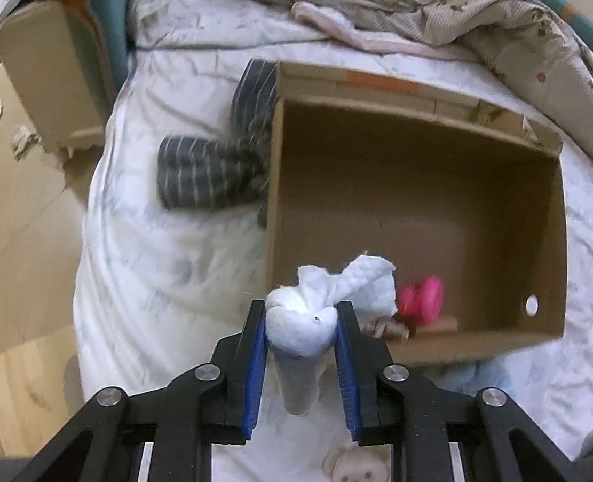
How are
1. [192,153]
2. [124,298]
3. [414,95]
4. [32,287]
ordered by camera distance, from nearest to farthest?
1. [124,298]
2. [192,153]
3. [414,95]
4. [32,287]

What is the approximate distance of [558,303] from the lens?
0.243 metres

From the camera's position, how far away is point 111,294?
0.940 ft

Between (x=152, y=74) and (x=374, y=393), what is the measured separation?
548 mm

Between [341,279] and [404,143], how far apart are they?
0.203 metres

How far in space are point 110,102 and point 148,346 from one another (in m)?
0.426

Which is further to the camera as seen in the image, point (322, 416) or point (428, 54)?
point (428, 54)

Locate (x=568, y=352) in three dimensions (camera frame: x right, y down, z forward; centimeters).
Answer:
(35.8, 15.4, 30.5)

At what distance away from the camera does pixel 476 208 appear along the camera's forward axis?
0.340 metres

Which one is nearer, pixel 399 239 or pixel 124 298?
pixel 124 298

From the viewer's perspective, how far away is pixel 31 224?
79.9cm

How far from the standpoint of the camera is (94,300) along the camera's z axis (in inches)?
11.20

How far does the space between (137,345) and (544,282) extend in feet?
1.324

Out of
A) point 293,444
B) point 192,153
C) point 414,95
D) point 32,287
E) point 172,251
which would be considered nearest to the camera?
point 293,444

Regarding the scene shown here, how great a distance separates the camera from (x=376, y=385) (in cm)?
7.9

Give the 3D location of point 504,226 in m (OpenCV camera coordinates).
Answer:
(0.249, -0.015, 0.337)

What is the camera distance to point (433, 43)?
1.905 feet

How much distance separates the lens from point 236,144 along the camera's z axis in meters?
0.357

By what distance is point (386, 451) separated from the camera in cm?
25.1

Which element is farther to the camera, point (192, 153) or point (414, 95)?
point (414, 95)

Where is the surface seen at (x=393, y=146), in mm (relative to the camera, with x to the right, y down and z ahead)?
(89, -86, 284)

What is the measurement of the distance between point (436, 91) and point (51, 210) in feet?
3.501
